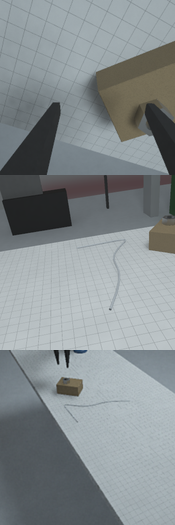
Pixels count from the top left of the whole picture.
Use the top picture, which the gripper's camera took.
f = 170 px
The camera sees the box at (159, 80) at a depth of 0.161 metres.
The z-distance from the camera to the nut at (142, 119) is 0.162 metres.
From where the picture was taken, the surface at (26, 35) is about 0.193 metres away.
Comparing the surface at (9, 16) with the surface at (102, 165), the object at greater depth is the surface at (102, 165).
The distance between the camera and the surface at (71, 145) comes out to 1.267 metres.
